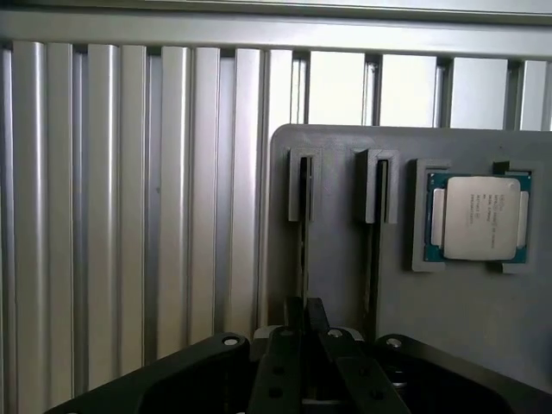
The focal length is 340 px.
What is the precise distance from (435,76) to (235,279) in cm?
16.0

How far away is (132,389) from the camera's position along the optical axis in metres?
0.08

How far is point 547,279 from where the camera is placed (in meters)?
0.18

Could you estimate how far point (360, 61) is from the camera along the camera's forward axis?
0.19m

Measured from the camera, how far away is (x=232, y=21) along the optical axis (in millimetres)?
185

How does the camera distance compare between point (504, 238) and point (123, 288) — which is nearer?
point (504, 238)

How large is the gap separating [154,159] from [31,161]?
0.225ft

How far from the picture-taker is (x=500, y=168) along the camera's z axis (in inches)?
6.92

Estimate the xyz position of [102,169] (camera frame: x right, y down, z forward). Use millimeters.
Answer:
(-97, -23, 189)

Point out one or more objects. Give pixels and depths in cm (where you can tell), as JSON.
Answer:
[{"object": "ram", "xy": [303, 225]}, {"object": "grey holder", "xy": [345, 285], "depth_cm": 18.4}, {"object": "processor chip", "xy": [479, 220], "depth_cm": 16.8}]

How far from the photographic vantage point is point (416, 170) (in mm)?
172

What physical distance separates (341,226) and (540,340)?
128 mm

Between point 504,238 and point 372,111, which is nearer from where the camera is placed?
point 504,238

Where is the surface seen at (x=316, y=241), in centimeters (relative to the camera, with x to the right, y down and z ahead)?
(2.2, 1.7, 18.3)

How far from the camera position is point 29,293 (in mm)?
191

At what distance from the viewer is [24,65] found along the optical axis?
0.605 feet

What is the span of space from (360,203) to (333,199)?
0.68 inches
